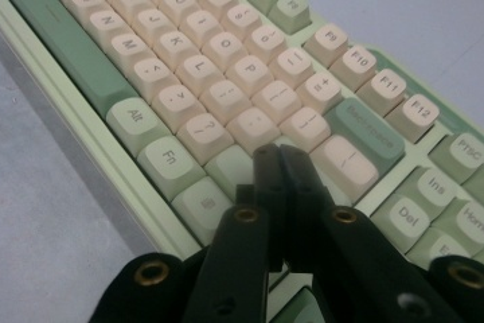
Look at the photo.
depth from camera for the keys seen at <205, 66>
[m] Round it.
That's 0.13 meters.

